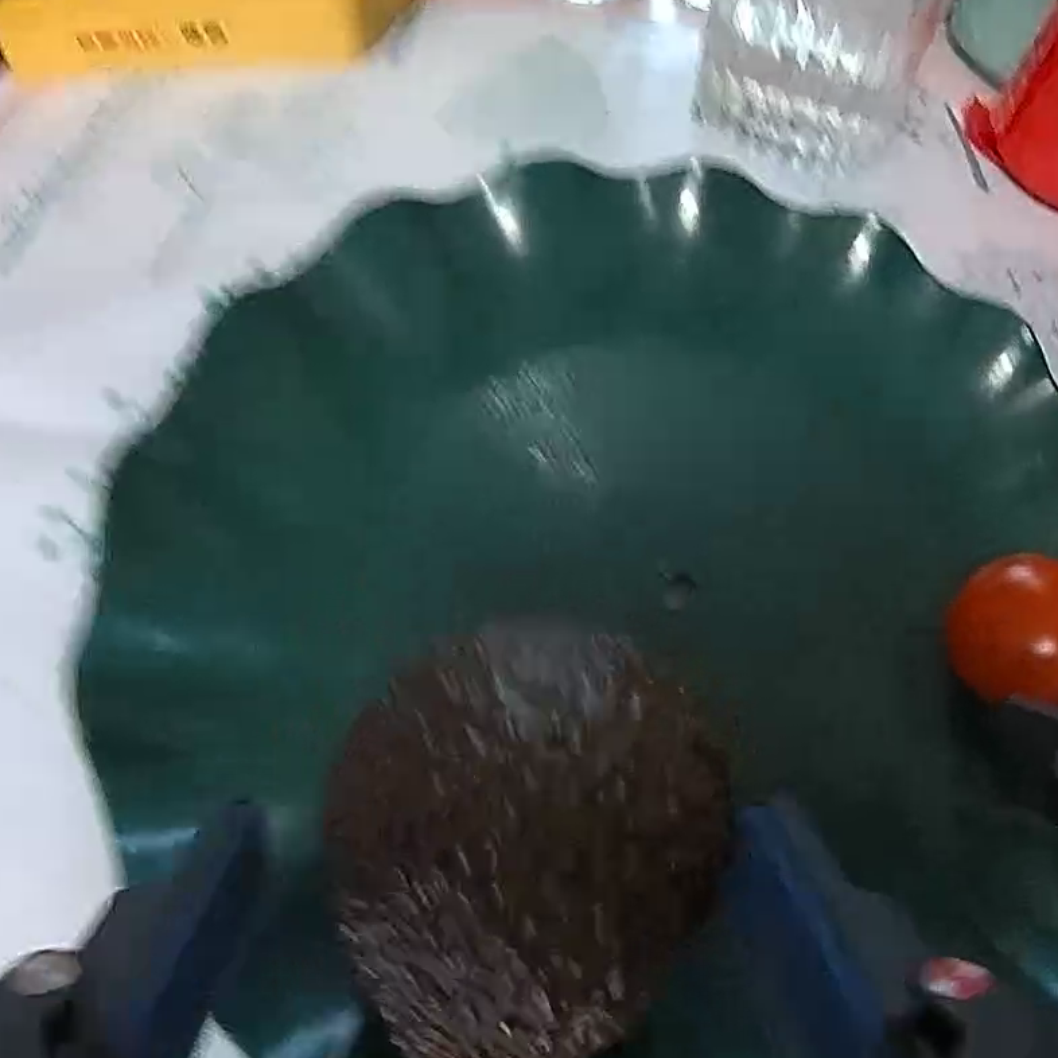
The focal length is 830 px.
1. Does the pebbly dark avocado have a width larger than 0.1 m? Answer in JSON.
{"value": false}
2. Across the image, toward the smooth red tomato at x=1022, y=625, which way does the dark green scalloped plate at x=679, y=412 need to go? Left or right? Answer in JSON.
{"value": "right"}
3. which direction does the smooth red tomato at x=1022, y=625 need to be dragged to reach the pebbly dark avocado, right or left? Answer in JSON.
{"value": "left"}
4. In the image, is the dark green scalloped plate at x=679, y=412 up or down from the pebbly dark avocado? Answer in JSON.
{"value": "up"}
